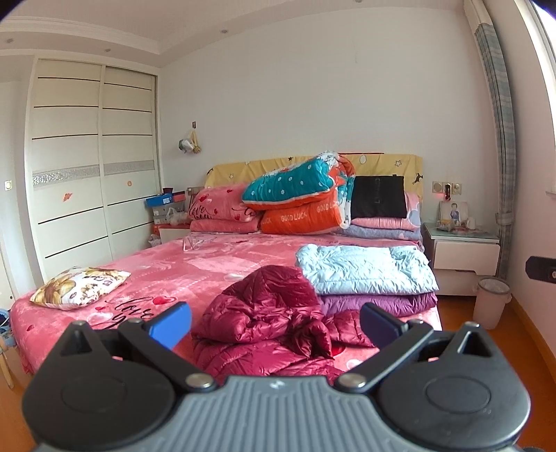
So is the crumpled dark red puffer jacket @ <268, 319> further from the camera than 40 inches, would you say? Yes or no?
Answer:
No
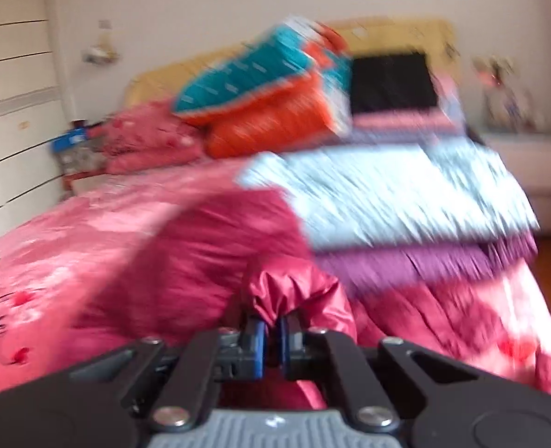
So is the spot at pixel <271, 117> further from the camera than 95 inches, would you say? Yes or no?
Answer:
No
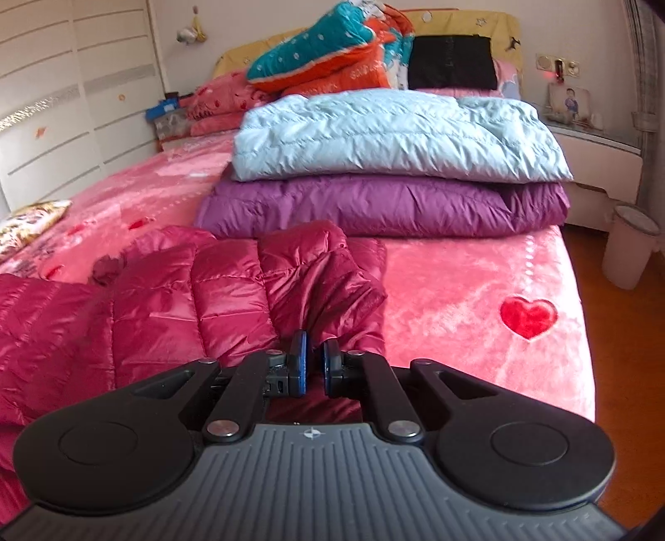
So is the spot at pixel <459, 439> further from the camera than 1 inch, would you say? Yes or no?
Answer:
Yes
